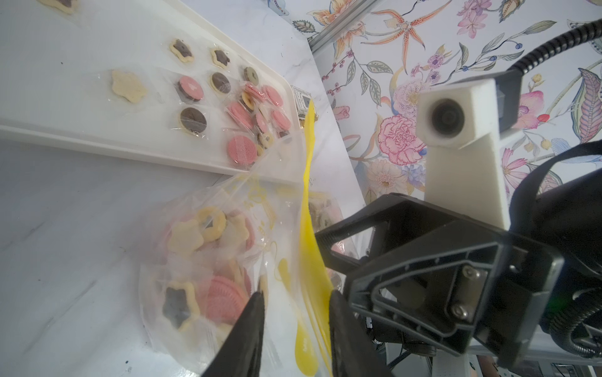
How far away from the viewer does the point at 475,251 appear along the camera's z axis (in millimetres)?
103

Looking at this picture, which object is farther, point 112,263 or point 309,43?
point 309,43

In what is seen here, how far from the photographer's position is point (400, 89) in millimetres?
660

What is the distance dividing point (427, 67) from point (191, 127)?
2.203 ft

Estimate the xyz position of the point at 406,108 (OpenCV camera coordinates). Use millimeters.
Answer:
(338, -220, 657)

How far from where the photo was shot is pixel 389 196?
15.5 centimetres

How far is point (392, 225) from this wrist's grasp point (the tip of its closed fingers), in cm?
8.8

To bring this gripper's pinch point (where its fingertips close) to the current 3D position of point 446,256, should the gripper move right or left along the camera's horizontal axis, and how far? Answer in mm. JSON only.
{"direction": "right", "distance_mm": 72}

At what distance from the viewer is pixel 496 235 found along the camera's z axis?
0.348 feet

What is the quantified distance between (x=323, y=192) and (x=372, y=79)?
17.72 inches

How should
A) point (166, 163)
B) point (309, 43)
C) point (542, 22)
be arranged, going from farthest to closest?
point (309, 43), point (542, 22), point (166, 163)

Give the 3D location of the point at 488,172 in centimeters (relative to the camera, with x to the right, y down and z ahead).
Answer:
(10.5, -0.6, 11.6)

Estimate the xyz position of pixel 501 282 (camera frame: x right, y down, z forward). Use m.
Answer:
(0.104, 0.047, 0.108)

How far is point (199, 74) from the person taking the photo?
296 mm

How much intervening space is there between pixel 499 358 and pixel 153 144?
0.305m

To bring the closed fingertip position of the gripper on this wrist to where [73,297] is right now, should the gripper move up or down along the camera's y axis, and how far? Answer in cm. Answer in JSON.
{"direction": "down", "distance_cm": 2.6}

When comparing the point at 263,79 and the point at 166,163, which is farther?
the point at 263,79

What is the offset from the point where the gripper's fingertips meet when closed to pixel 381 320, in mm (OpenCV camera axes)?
(40, 12, 7)

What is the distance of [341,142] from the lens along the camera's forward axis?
0.678 m

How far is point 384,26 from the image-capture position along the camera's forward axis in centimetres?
66.3

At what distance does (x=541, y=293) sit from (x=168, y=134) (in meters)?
0.309

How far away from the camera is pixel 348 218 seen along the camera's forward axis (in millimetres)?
142

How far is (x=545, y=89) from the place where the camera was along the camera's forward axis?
0.497 meters

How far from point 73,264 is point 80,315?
1.34 inches

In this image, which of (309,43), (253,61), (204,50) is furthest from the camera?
(309,43)

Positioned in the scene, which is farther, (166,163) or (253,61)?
(253,61)

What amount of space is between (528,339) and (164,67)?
376 millimetres
